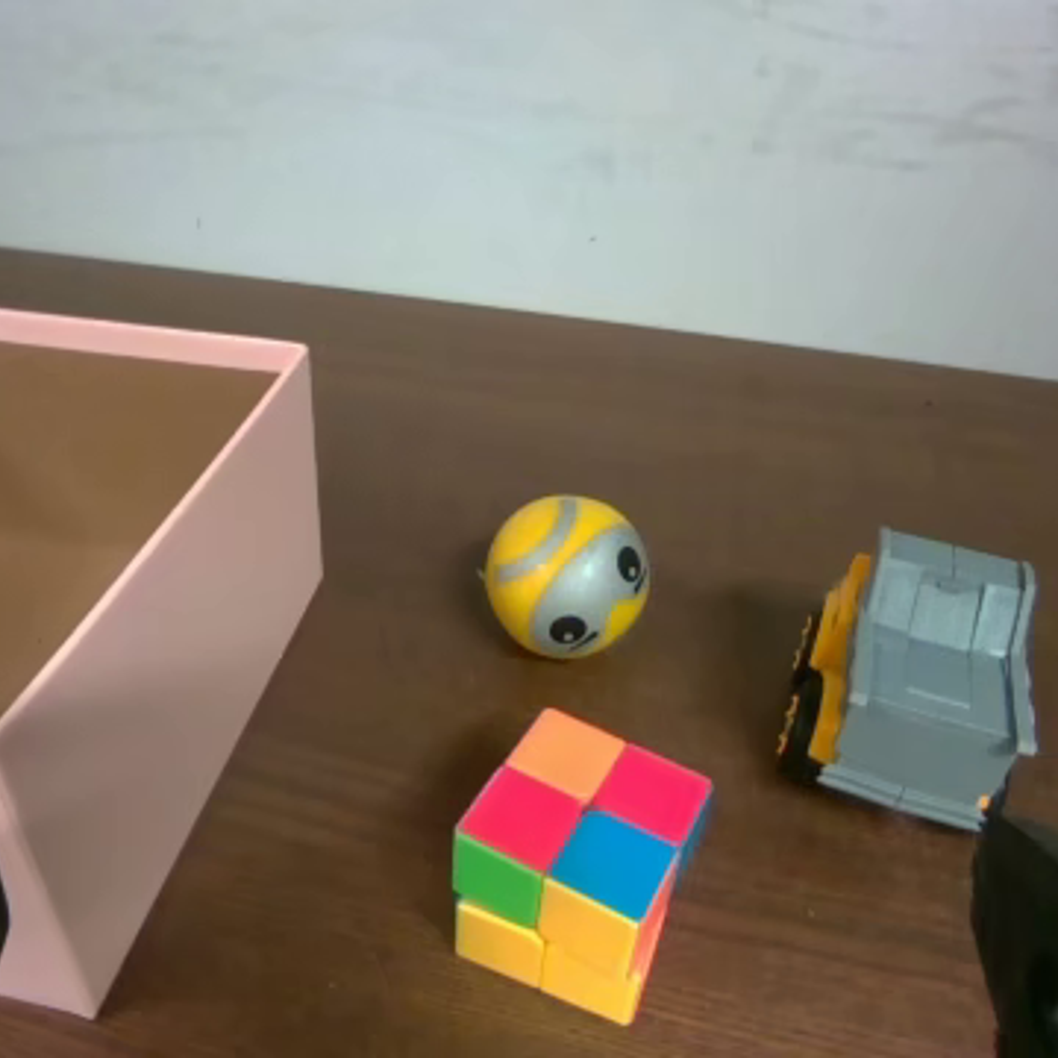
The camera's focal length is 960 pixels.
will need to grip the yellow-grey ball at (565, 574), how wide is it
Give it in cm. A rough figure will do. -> 6cm.
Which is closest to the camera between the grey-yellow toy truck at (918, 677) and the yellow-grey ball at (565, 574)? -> The grey-yellow toy truck.
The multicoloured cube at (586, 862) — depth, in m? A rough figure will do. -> 0.23m.
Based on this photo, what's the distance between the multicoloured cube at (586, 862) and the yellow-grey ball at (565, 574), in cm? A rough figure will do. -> 11cm.
